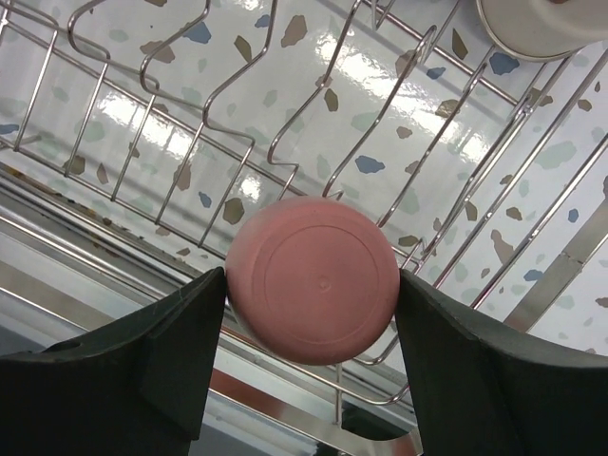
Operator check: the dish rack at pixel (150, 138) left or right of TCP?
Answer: Left, I think.
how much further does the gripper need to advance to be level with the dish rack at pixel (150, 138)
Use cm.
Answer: 12.2 centimeters ahead.
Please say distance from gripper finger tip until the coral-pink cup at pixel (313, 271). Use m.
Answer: Around 0.028 meters, I'd say.
